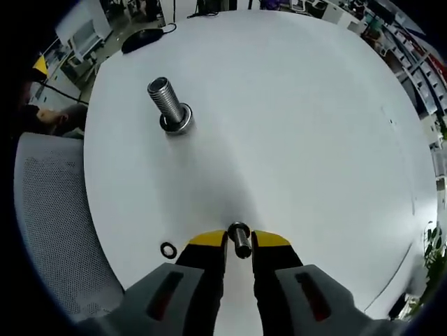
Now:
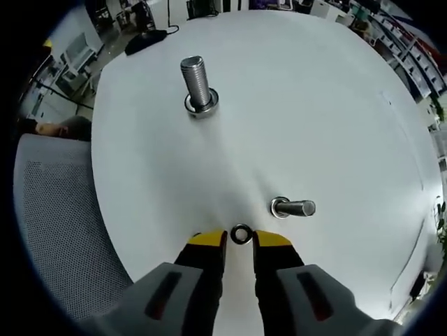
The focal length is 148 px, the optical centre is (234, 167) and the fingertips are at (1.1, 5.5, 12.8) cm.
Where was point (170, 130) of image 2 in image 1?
[148, 144]
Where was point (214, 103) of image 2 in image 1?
[188, 119]
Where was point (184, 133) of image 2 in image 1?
[159, 148]
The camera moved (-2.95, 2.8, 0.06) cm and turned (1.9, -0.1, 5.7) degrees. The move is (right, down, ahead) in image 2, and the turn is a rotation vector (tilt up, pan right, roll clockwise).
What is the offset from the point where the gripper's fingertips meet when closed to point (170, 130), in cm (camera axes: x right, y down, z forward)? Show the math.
In image 1: (148, 144)
Lens distortion: large, but it mostly cancels out here
With the camera's turn undone = (148, 144) rotated by (-1.9, 0.1, -5.7) degrees = (147, 158)
Disparity in y = 158 − 130 = 28 px
Pixels from centre = 158 − 167 = -9 px
Depth = (focal length × move down − pixels from centre × move ahead) / disparity = (148 × 2.8 − (-9) × 0.06) / 28 = (414.4 − (-0.54)) / 28 = 414.94 / 28 = 14.8 cm
Right of the camera ≈ -7.0 cm
Down from the camera ≈ -4.0 cm
Offset = (right, down, depth) − fingertips = (-7.0, -4.0, 14.8) − (1.1, 5.5, 12.8) = (-8.1, -9.5, 2.0) cm
Between the fingers? no
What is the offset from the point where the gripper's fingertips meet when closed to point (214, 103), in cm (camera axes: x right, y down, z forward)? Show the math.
In image 1: (188, 119)
Lens distortion: too large to triangulate
Depth ≈ 13.7 cm
Right of the camera ≈ -1.9 cm
Down from the camera ≈ -6.3 cm
Offset = (right, down, depth) − fingertips = (-1.9, -6.3, 13.7) − (1.1, 5.5, 12.8) = (-3.0, -11.8, 0.9) cm
Between the fingers? no
